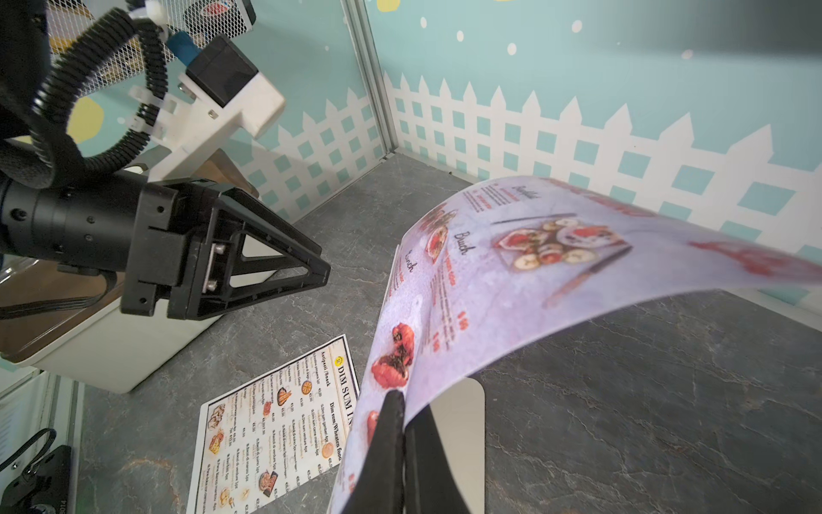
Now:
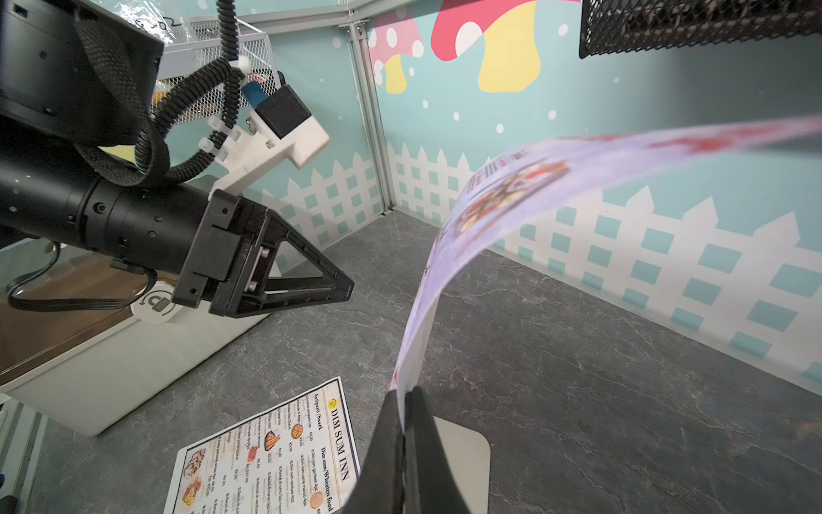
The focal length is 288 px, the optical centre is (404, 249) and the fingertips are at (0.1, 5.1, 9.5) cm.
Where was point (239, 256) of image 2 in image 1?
[190, 257]
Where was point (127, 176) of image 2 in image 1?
[39, 175]
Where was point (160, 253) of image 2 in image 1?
[105, 256]
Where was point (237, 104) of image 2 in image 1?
[164, 66]
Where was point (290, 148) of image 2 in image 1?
[238, 118]
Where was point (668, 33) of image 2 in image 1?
out of view
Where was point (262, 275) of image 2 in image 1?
[222, 271]
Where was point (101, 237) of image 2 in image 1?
[32, 245]
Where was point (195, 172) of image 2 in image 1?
[128, 157]
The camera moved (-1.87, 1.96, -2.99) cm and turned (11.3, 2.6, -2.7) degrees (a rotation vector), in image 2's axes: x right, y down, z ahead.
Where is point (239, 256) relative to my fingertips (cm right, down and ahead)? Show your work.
Match in image 1: (190, 257)
Lens distortion: small
Corrected for the turn = (190, 257) rotated by (-11.3, -2.6, 2.7) degrees = (162, 305)
Shift in x = 162 − 239 = -77 px
Pixels from centre = 162 − 404 = -242 px
Depth = (focal length × move right − pixels from centre × move ahead) / shift = (288 × (-1.87) − (-242) × (-2.99)) / (-77) = (-538.56 − 723.58) / (-77) = -1262.14 / (-77) = 16.4 cm
Right of the camera = (x − centre x) × depth / focal length = (239 − 404) × 16.4 / 288 = -9.4 cm
Down from the camera = (y − centre y) × depth / focal length = (256 − 249) × 16.4 / 288 = 0.4 cm
Offset = (right, down, depth) − fingertips = (-9.4, 0.4, 16.4) − (0.1, 5.1, 9.5) = (-9.5, -4.7, 6.9) cm
If I closed now, would that point be between the fingertips? no
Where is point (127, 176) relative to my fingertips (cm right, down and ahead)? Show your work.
Match in image 1: (39, 175)
Lens distortion: small
Corrected for the turn = (39, 175) rotated by (-11.3, -2.6, 2.7) degrees = (21, 213)
Shift in x = 21 − 127 = -106 px
Pixels from centre = 21 − 404 = -383 px
Depth = (focal length × move right − pixels from centre × move ahead) / shift = (288 × (-1.87) − (-383) × (-2.99)) / (-106) = (-538.56 − 1145.17) / (-106) = -1683.73 / (-106) = 15.9 cm
Right of the camera ≈ -15.3 cm
Down from the camera ≈ -3.7 cm
Offset = (right, down, depth) − fingertips = (-15.3, -3.7, 15.9) − (0.1, 5.1, 9.5) = (-15.4, -8.8, 6.4) cm
If I closed now, would that point be between the fingertips? no
